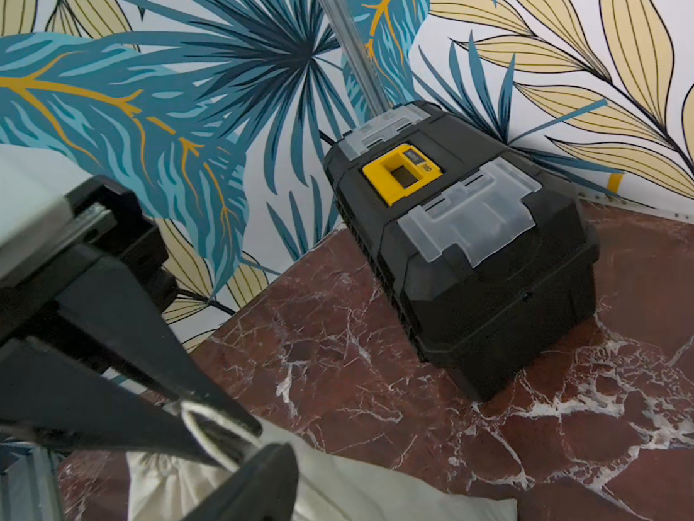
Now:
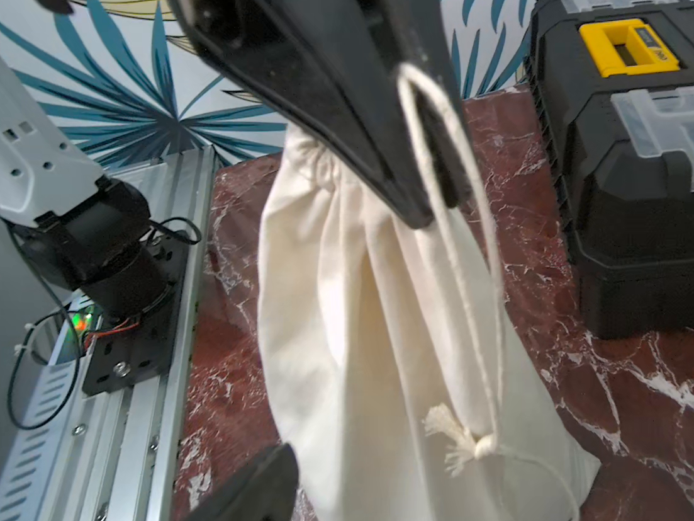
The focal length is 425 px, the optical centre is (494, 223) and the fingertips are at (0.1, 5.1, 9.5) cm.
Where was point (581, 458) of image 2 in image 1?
[498, 513]
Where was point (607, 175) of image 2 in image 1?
[412, 287]
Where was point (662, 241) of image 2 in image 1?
[476, 310]
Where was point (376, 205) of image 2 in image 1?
[207, 466]
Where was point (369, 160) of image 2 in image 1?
[187, 454]
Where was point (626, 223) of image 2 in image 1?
[445, 312]
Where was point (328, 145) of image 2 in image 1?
[158, 452]
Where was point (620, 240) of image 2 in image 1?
[449, 325]
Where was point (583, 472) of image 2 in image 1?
out of view
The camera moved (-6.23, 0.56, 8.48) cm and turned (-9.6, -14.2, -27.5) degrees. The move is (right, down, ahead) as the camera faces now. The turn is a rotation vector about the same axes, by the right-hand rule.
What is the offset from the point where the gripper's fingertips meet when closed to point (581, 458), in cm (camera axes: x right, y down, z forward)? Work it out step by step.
In image 1: (498, 513)
Lens distortion: small, but non-square pixels can throw off triangulation
Depth: about 30.8 cm
Right of the camera: about 6.3 cm
Down from the camera: about 16.0 cm
Offset = (right, down, depth) - fingertips = (6.3, 16.0, 30.8) - (0.1, 5.1, 9.5) = (6.2, 10.9, 21.3) cm
Between the fingers? no
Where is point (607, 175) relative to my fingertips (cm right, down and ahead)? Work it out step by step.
In image 1: (412, 287)
Lens distortion: small
Corrected for the turn = (412, 287) rotated by (9.6, 14.2, 27.5) degrees = (512, 198)
Disparity in x = 512 - 607 = -95 px
Pixels from centre = 512 - 494 = 18 px
Depth = (focal length * move right - pixels from centre * move ahead) / disparity = (425 * (-6.23) - 18 * 8.48) / (-95) = (-2647.75 - 152.64) / (-95) = -2800.39 / (-95) = 29.5 cm
Right of the camera: about 7.9 cm
Down from the camera: about -3.1 cm
Offset = (right, down, depth) - fingertips = (7.9, -3.1, 29.5) - (0.1, 5.1, 9.5) = (7.8, -8.2, 20.0) cm
Between the fingers? no
